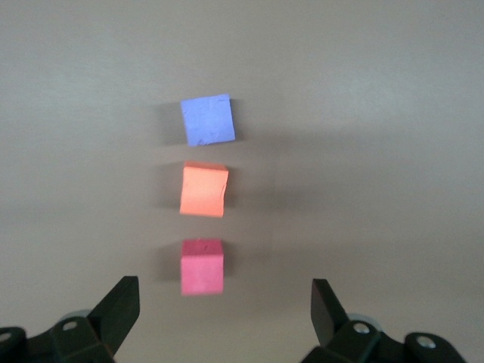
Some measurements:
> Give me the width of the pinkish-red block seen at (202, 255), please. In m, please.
0.059 m
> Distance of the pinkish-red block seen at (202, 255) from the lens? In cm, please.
42.3 cm
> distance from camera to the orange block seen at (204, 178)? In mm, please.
398 mm
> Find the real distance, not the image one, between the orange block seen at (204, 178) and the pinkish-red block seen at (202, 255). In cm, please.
11.4 cm
